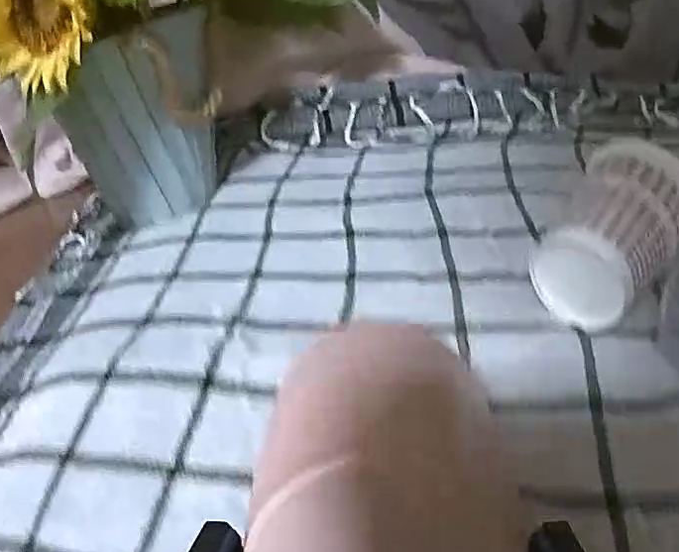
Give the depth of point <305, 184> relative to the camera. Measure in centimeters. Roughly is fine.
50 centimeters
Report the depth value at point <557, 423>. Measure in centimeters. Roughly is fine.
23 centimeters
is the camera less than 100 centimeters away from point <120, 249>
yes
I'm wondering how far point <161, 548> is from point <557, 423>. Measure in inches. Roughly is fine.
7 inches
